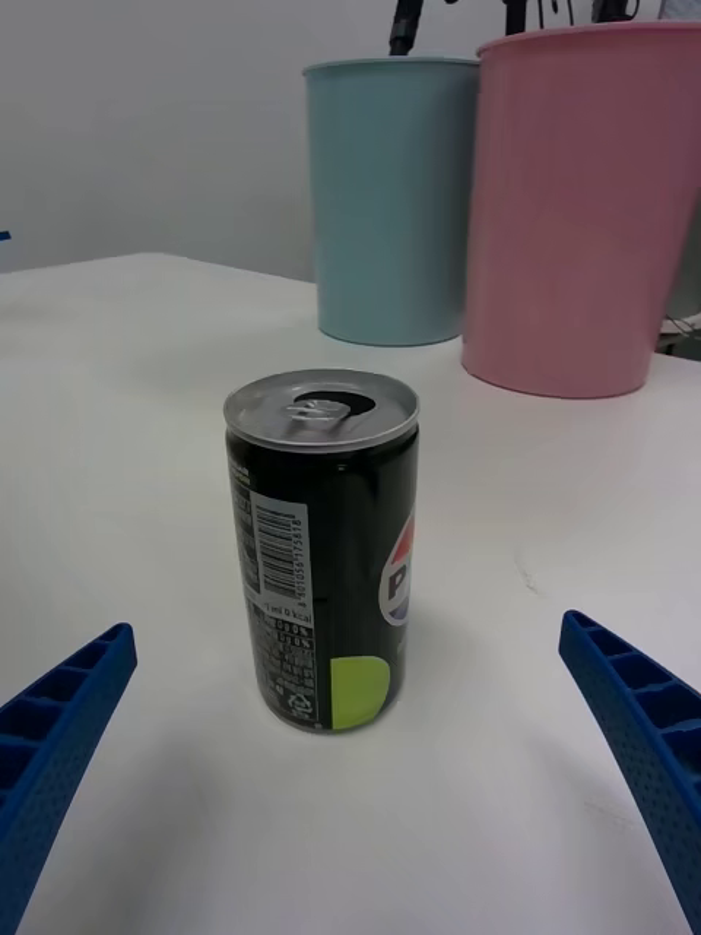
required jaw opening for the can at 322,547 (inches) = 2.0
